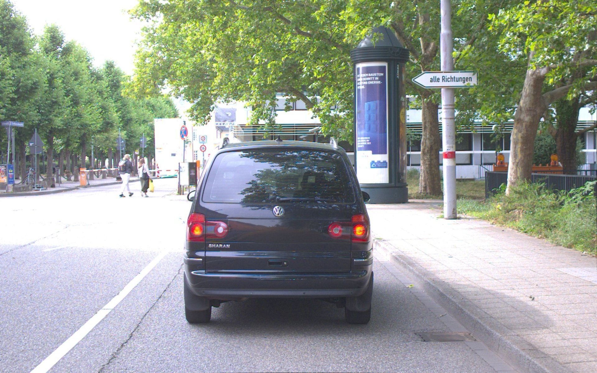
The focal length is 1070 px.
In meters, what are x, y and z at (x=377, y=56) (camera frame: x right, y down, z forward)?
(2.28, -3.52, 29.94)

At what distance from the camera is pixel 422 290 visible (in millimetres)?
12780

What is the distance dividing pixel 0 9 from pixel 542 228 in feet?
122

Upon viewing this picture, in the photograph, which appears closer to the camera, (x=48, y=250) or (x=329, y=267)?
(x=329, y=267)

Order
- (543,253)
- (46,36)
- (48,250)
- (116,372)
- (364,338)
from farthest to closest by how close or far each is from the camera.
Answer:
1. (46,36)
2. (48,250)
3. (543,253)
4. (364,338)
5. (116,372)

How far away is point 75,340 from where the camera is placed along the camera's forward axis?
911cm

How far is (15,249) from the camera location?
1801 cm

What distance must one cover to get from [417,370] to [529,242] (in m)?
9.47

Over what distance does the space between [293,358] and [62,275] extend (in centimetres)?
625

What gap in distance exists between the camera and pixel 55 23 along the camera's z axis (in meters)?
69.6

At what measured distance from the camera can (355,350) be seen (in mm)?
8940

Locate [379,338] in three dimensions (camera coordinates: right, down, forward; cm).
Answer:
(73, 137, 940)

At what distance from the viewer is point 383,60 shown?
98.4 feet

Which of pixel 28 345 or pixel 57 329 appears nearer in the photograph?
pixel 28 345

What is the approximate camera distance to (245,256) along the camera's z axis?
895cm

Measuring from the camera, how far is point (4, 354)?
8.39m

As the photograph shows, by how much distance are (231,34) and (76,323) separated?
23.4m

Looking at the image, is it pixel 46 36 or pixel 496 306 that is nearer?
pixel 496 306

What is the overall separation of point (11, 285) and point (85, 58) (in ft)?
196

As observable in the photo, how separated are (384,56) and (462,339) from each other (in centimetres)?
2086

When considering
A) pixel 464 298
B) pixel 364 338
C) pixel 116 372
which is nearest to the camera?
pixel 116 372

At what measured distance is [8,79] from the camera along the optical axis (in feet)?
160

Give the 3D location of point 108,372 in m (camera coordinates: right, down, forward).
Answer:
(-1.38, 1.38, 7.83)
